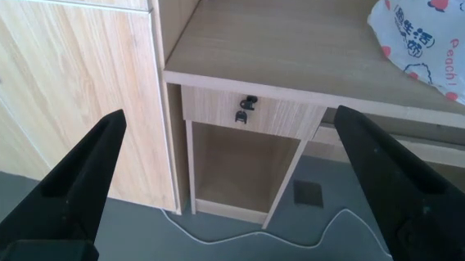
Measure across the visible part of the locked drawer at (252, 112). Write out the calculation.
True size ≈ 27.9 cm
Edge pixels: (183, 102), (318, 123)
Size in pixels = √((318 − 183)² + (123 − 102)²) = 137 px
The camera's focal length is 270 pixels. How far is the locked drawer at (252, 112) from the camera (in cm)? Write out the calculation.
Distance = focal length × true size / size in pixels = 270 × 27.9 / 137 = 55.0 cm
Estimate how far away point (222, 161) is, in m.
1.07
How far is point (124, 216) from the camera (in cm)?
105.1
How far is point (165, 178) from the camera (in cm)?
83.9
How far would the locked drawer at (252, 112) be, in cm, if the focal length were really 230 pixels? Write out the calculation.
Distance = focal length × true size / size in pixels = 230 × 27.9 / 137 = 46.8 cm
